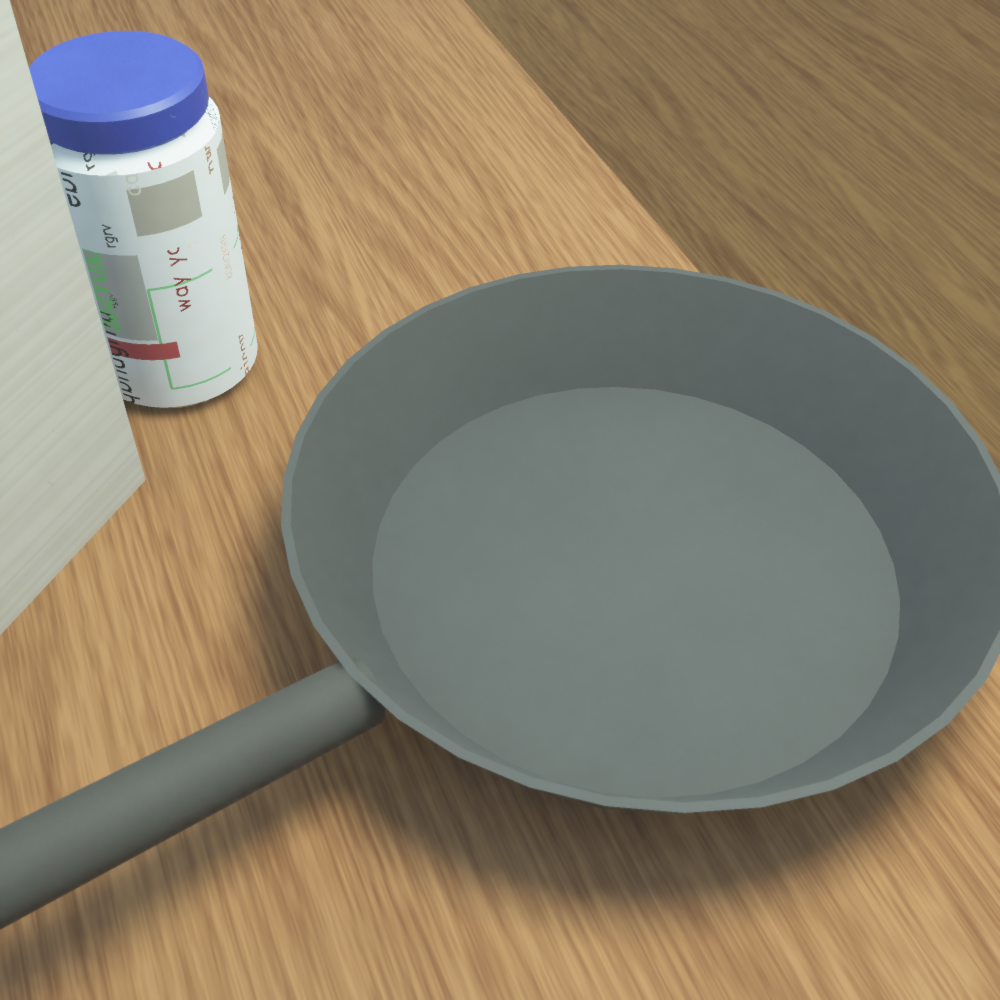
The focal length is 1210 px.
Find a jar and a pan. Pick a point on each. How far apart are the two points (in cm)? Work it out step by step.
Jar: at (151, 212), depth ≈ 41.4 cm
Pan: at (602, 562), depth ≈ 43.0 cm
Offset across the image ≈ 19.7 cm
Depth offset = 43.0 − 41.4 = 1.6 cm
Straight-line distance = √(offset across the image² + depth offset²) = √(19.7² + 1.6²) = 19.8 cm
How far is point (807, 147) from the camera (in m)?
2.05
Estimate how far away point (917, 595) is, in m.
0.41
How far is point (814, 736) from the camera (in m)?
0.38
